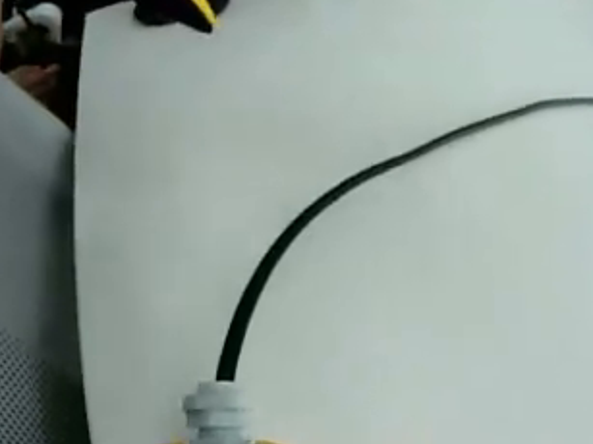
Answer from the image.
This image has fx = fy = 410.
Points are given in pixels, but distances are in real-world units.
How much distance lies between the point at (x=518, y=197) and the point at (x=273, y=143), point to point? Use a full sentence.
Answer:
The vector from the point at (x=518, y=197) to the point at (x=273, y=143) has a length of 0.171 m.
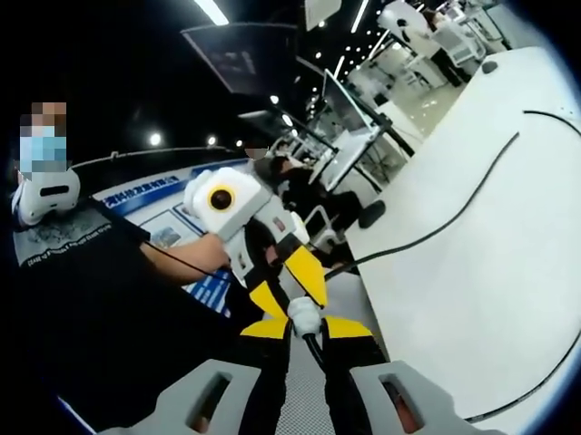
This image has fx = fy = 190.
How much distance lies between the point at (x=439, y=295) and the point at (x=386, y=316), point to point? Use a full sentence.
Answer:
The vector from the point at (x=439, y=295) to the point at (x=386, y=316) has a length of 0.099 m.
